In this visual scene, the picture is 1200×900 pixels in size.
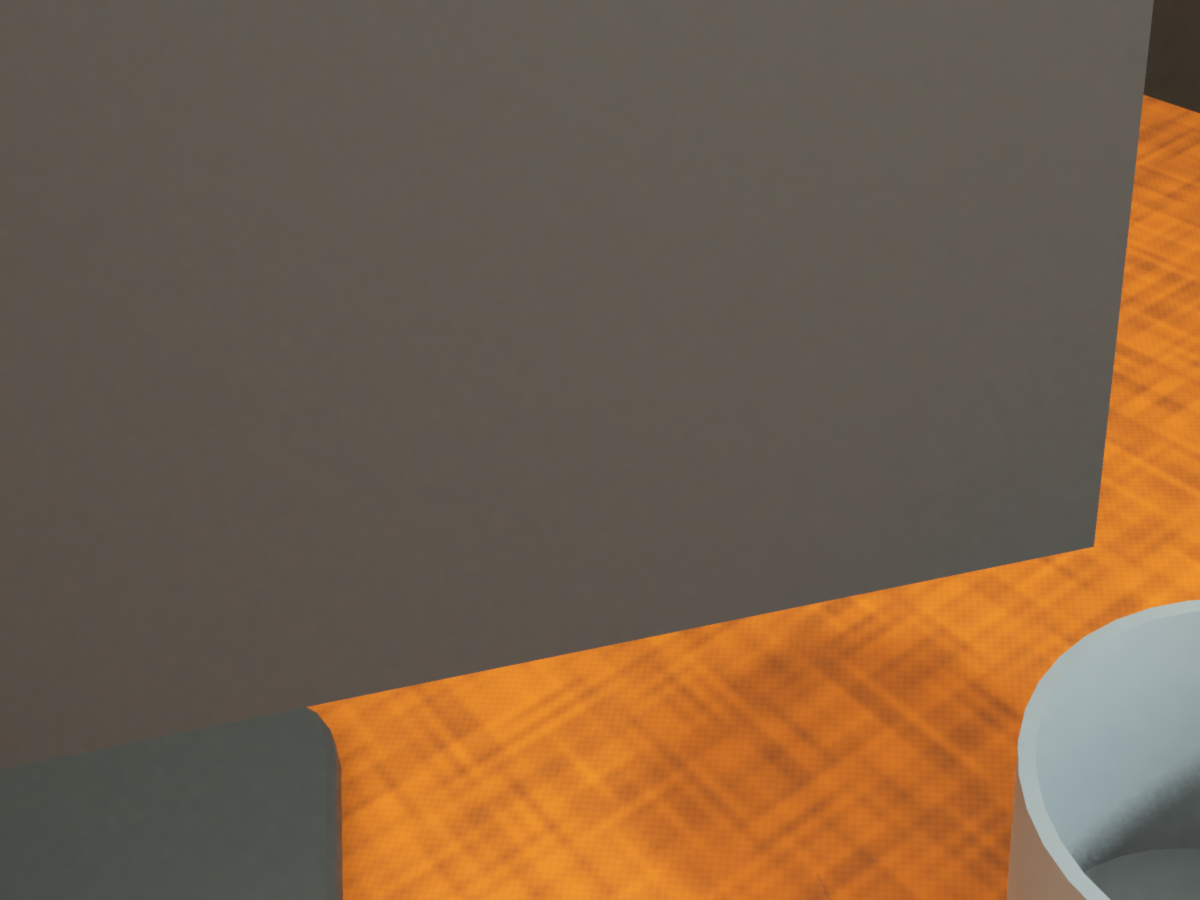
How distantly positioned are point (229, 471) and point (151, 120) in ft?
0.20

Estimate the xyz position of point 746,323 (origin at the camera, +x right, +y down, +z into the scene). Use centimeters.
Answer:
(2.4, -2.0, 23.2)

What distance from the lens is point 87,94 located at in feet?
0.64

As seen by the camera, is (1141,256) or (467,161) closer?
(467,161)

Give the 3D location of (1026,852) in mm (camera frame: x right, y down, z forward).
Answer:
(74, 70, 250)

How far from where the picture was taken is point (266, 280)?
0.21 meters

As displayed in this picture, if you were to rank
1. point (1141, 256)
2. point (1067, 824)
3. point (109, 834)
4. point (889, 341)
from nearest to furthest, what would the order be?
point (889, 341) → point (1067, 824) → point (109, 834) → point (1141, 256)

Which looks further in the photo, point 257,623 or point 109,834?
point 109,834

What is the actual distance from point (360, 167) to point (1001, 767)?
0.23 m

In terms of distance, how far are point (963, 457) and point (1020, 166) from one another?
0.06 meters

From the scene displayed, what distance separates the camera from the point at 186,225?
20.7cm

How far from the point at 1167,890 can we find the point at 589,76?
222 mm

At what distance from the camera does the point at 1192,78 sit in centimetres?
63.5

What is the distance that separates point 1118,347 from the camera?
47.3 cm

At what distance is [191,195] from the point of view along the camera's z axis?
0.671 feet

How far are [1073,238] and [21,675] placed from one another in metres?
0.19

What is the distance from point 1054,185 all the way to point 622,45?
2.89 inches

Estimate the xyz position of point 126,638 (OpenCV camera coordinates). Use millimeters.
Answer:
(-83, 33, 252)

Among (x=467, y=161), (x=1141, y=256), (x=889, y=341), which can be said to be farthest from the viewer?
(x=1141, y=256)

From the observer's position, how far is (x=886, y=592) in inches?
15.71

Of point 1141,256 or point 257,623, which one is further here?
point 1141,256

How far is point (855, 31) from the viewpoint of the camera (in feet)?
0.67

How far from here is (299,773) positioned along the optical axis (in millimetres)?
362
